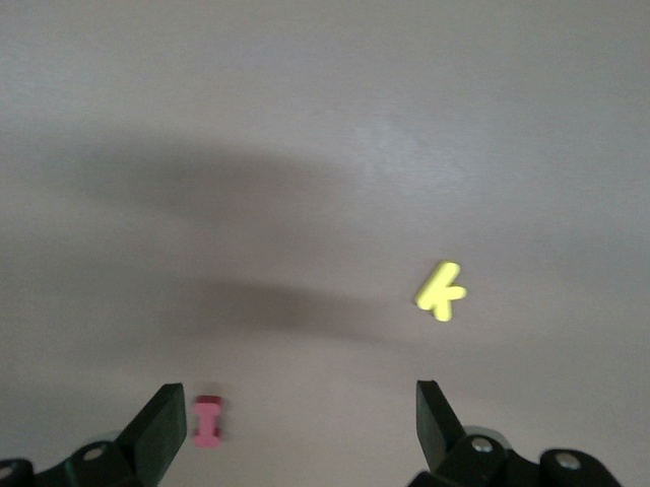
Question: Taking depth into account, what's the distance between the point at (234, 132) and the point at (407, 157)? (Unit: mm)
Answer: Close to 100mm.

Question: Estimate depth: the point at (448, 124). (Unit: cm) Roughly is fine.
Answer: About 22cm.

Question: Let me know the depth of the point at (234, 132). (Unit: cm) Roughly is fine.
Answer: I'd estimate 22cm.

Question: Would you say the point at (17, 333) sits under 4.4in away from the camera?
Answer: No

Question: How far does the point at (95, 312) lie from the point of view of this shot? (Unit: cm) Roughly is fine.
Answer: Its depth is about 24cm.

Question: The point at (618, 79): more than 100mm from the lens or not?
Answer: Yes

